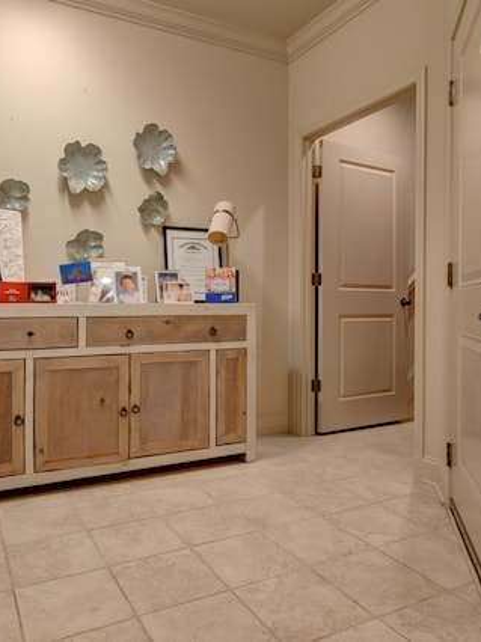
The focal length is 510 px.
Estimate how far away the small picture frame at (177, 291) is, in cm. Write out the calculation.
Edge pixels: (161, 294), (194, 294)
Real size ~ 19.1 cm
Apparent size = 194 - 161 = 33 px
Distance from the camera = focal length * real size / apparent size = 510 * 19.1 / 33 = 295.2 cm
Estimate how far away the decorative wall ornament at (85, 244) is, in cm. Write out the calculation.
Edge pixels: (65, 245), (104, 245)
Real size ~ 22.3 cm
Apparent size = 104 - 65 = 39 px
Distance from the camera = focal length * real size / apparent size = 510 * 22.3 / 39 = 291.6 cm
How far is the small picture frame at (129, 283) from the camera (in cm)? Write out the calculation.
Edge pixels: (128, 267), (128, 303)
Real size ~ 19.6 cm
Apparent size = 303 - 267 = 36 px
Distance from the camera = focal length * real size / apparent size = 510 * 19.6 / 36 = 277.7 cm
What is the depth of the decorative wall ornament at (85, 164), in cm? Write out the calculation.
Edge pixels: (77, 140), (77, 195)
Real size ~ 31.5 cm
Apparent size = 195 - 140 = 55 px
Distance from the camera = focal length * real size / apparent size = 510 * 31.5 / 55 = 292.1 cm
